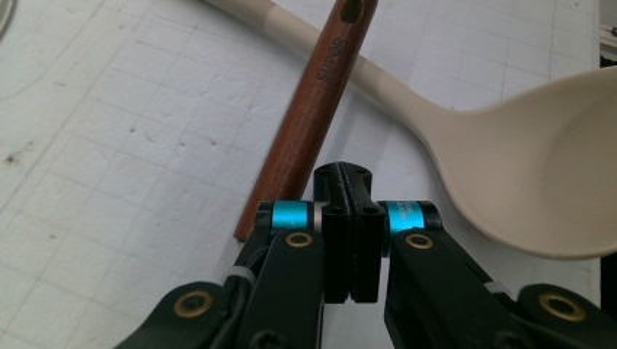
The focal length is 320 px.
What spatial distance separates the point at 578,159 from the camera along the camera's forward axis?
0.129 metres

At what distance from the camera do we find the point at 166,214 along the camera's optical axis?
0.134 m

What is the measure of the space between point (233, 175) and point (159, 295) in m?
0.057

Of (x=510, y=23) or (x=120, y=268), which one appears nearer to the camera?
(x=120, y=268)

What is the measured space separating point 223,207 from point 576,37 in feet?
0.715

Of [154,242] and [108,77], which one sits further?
[108,77]

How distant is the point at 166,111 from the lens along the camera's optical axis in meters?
0.152

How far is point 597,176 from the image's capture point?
121 millimetres

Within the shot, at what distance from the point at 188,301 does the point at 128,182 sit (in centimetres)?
10.6

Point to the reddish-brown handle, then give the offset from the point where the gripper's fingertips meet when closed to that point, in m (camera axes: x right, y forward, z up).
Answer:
[313, 109], offset (-0.008, 0.005, 0.030)

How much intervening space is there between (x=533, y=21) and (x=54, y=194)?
0.874 ft

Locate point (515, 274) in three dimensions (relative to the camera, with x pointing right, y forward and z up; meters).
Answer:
(0.088, 0.132, -0.042)

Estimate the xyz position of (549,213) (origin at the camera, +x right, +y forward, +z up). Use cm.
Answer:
(9.7, 12.5, -1.6)

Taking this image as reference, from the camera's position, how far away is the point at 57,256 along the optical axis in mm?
126

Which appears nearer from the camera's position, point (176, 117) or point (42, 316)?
point (42, 316)

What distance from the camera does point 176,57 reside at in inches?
6.45

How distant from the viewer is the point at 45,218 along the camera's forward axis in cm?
13.1

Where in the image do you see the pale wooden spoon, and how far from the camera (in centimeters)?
(539, 175), 13.9 centimeters

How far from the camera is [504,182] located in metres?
0.144
